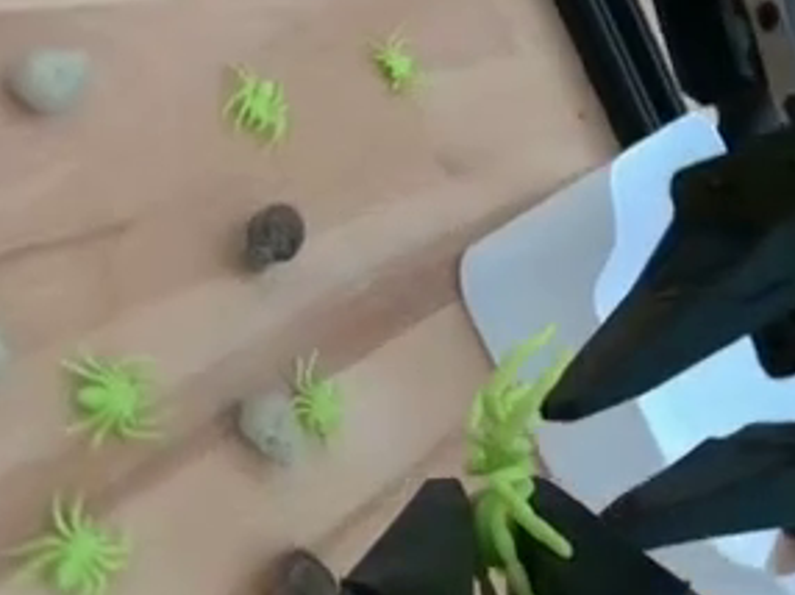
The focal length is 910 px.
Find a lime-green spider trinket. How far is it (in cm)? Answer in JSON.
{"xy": [318, 401], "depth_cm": 30.0}
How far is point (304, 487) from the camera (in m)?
0.29
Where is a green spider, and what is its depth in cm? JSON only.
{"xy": [115, 387], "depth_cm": 24.7}
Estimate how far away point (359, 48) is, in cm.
38.0
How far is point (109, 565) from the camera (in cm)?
23.4
